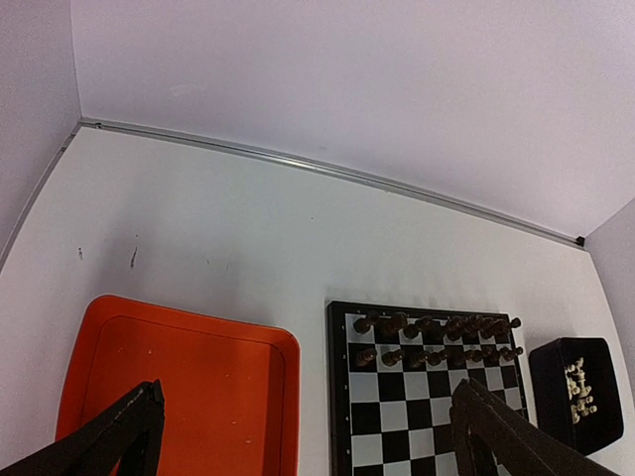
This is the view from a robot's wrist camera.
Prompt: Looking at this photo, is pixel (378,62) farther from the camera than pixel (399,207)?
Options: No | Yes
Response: No

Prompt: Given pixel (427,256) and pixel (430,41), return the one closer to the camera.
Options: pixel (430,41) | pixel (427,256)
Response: pixel (430,41)

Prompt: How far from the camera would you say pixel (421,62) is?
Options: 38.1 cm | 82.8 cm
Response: 38.1 cm

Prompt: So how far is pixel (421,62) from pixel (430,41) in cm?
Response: 3.3 cm

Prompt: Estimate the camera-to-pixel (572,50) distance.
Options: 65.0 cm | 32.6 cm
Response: 32.6 cm

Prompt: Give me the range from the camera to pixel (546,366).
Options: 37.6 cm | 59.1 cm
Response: 37.6 cm

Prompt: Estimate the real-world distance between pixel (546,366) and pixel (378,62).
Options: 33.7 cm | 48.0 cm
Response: 48.0 cm

